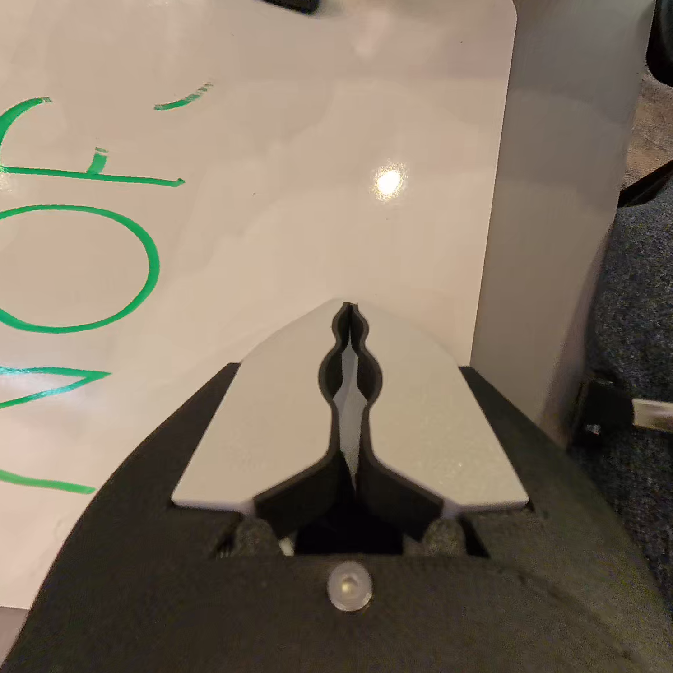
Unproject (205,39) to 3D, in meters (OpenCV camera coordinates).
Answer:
(-0.056, -0.129, 0.160)

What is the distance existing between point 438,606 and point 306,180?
0.496 feet

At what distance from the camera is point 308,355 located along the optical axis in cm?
9.9

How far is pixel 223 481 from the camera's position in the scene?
67mm

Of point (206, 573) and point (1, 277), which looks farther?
point (1, 277)

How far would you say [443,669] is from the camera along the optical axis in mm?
42

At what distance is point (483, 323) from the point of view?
0.16 m

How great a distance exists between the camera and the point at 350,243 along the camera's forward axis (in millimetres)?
153

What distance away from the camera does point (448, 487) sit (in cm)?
6.5

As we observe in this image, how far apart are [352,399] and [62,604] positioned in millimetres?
100

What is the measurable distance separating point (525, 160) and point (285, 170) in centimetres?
12.1

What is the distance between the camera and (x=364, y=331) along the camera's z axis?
11.0 cm

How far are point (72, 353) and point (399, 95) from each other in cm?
17.6

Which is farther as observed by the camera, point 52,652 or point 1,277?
point 1,277

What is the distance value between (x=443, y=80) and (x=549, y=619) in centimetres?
21.3

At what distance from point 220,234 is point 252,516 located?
11.2 centimetres

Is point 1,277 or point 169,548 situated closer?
point 169,548

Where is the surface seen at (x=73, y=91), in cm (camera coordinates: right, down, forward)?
(-10.1, -9.5, 14.5)

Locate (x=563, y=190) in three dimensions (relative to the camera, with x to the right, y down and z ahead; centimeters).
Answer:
(11.6, -7.4, 18.0)

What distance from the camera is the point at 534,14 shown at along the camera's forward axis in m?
0.20

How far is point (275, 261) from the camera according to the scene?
0.479 ft
